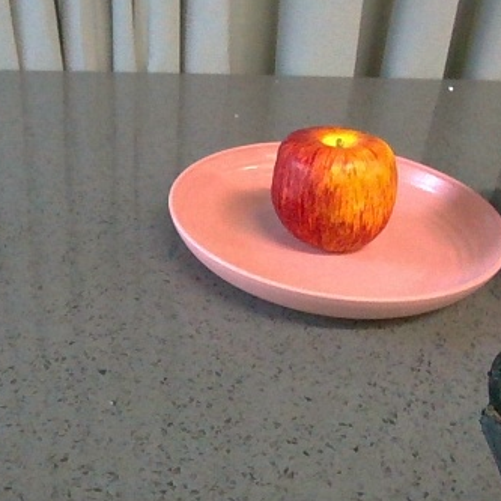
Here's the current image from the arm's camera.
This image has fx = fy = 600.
The apple is the target. Which way does the plate at (441, 245) have to move in the image to reach it, right or left?
=> left
Assess: is the apple too wide for a finger spread of 2 inches?
=> yep
